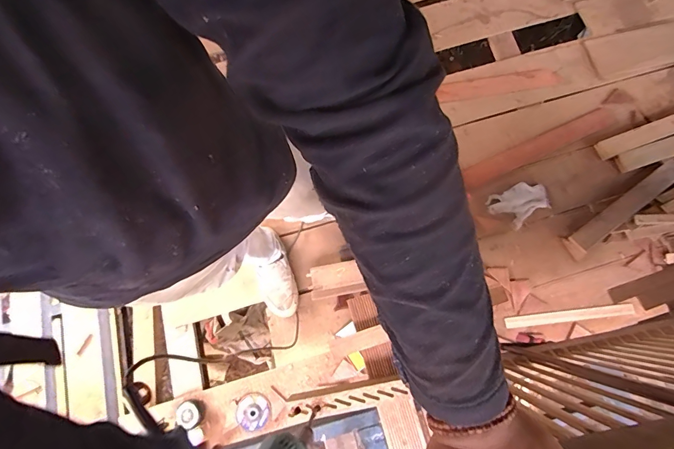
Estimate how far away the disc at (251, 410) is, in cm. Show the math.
Opposite edges: (253, 392), (253, 431)
Physical span ≈ 11.2 cm
Span in pixels = 431 − 392 = 39 px
Focal length ≈ 380 px
Distance from the camera = focal length × physical span ÷ span in pixels = 380 × 11.2 ÷ 39 = 109.1 cm
